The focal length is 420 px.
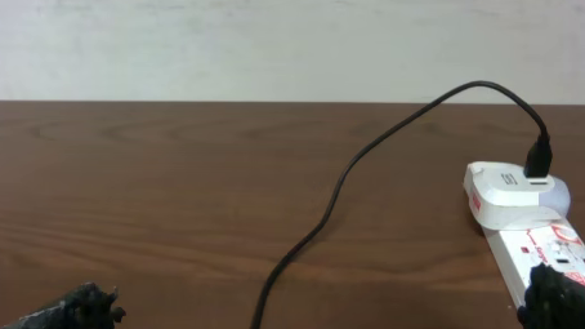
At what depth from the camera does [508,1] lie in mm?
520

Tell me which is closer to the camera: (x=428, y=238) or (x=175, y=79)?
(x=428, y=238)

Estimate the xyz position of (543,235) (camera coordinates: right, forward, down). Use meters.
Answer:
(0.190, 0.310, 0.054)

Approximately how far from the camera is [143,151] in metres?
0.52

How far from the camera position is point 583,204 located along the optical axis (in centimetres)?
38.0

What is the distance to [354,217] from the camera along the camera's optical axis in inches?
15.12

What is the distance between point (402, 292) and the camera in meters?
0.31

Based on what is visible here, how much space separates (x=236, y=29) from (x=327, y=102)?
16.5cm

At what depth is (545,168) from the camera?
318mm

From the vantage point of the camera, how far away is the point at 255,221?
38.9 centimetres

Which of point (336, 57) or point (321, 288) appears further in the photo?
point (336, 57)

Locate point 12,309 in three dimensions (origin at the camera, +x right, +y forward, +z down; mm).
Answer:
(-210, 316, 108)

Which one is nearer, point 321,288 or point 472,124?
point 321,288

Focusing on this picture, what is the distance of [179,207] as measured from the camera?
0.41 m

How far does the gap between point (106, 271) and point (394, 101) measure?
437mm

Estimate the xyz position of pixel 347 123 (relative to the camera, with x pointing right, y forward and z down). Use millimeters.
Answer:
(73, 552, -54)

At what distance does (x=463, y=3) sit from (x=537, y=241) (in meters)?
0.35

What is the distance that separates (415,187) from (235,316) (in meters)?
0.22

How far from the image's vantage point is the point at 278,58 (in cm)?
59.4

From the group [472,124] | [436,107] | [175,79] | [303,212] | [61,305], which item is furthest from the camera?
[175,79]

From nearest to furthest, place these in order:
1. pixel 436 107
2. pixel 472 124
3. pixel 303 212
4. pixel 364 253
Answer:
1. pixel 364 253
2. pixel 303 212
3. pixel 472 124
4. pixel 436 107

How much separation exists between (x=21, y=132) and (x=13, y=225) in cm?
22.8

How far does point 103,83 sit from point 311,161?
0.38 meters
